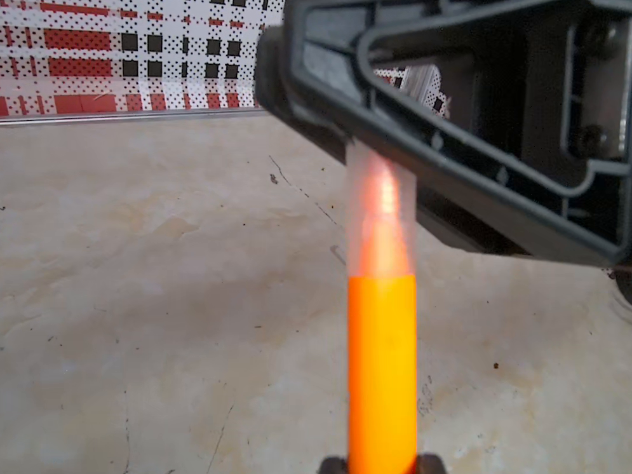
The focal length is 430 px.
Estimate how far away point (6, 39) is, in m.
0.476
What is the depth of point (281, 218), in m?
0.493
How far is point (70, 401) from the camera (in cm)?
28.7
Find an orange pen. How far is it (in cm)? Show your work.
Pixel: (382, 292)
Edge pixels: (348, 383), (416, 383)
Span in pixels = 416 − 348 = 68 px
Actual span ≈ 1.3 cm
Depth = focal length × actual span ÷ span in pixels = 430 × 1.3 ÷ 68 = 8.2 cm
